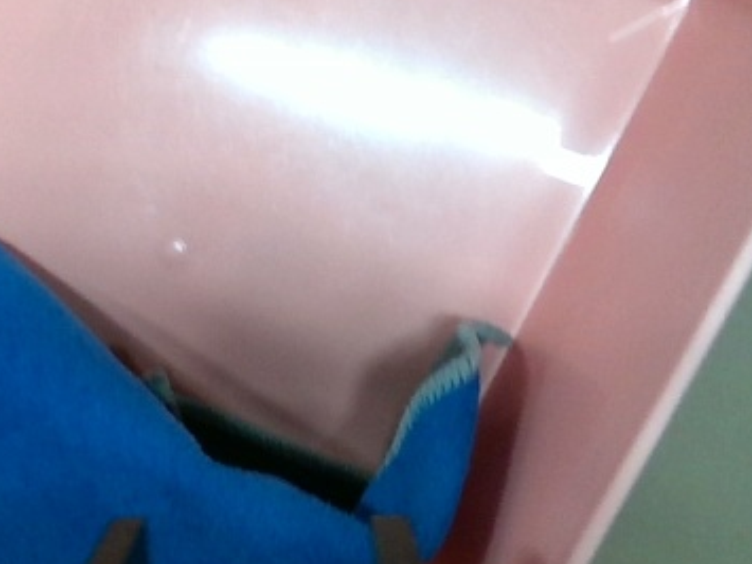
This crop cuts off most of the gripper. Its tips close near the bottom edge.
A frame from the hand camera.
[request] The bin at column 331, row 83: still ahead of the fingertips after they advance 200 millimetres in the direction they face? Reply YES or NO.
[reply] NO
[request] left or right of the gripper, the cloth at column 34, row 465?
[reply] left
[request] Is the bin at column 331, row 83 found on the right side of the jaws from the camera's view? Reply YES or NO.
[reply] YES
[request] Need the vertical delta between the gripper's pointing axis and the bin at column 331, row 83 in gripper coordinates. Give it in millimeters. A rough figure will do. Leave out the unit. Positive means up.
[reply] +102
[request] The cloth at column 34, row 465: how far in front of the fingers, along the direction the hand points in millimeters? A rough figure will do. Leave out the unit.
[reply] 54
